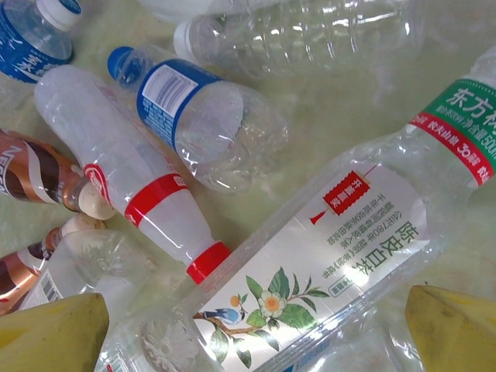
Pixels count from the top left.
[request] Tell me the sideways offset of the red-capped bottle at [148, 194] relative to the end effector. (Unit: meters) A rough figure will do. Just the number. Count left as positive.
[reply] 0.07
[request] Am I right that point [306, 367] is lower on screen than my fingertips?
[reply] yes
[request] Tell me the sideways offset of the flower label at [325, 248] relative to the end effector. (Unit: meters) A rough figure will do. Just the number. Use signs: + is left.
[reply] -0.03
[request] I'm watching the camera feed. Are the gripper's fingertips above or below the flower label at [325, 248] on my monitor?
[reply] below
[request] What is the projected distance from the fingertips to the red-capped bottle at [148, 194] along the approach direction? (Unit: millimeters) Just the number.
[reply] 109
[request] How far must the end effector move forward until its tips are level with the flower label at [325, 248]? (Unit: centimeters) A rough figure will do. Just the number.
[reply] 4
